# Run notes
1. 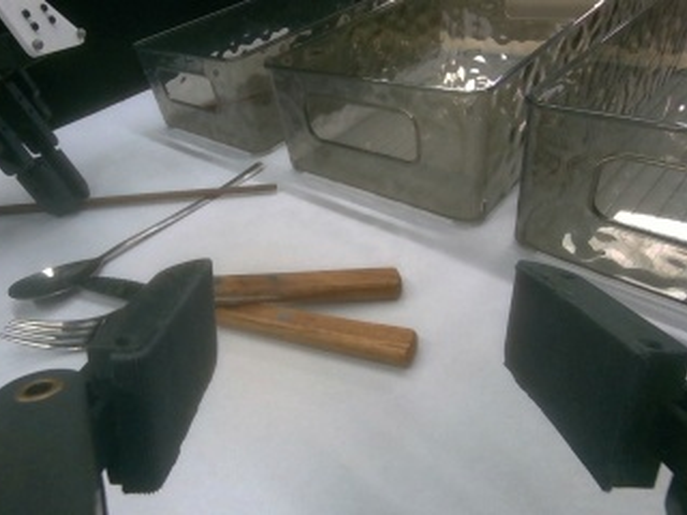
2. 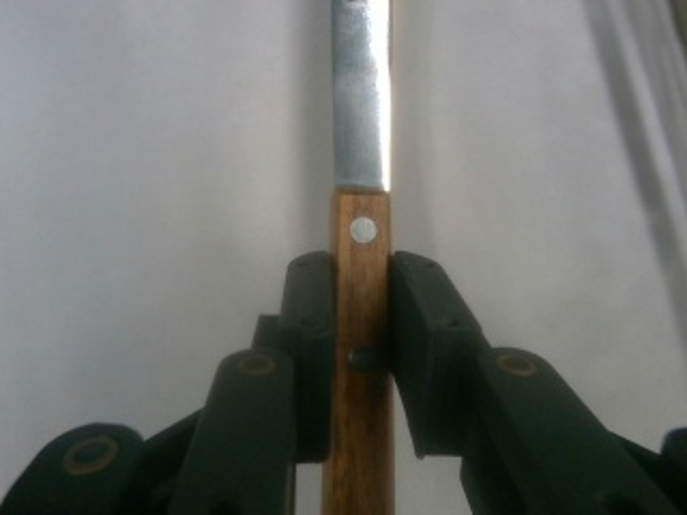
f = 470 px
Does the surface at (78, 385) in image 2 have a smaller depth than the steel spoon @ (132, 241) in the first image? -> Yes.
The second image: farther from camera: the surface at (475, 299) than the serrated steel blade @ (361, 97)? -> Yes.
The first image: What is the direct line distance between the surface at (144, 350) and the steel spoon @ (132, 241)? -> 10.4 inches.
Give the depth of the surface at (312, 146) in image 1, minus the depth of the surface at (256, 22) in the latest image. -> 6.7 inches.
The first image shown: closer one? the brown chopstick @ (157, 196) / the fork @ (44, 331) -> The fork.
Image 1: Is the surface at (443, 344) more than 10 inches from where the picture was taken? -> No.
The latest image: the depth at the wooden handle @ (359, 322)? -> 3.6 inches.
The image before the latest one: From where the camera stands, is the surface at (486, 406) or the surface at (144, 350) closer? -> The surface at (144, 350).
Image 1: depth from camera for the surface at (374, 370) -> 7.9 inches.
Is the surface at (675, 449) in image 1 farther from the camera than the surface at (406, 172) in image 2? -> No.
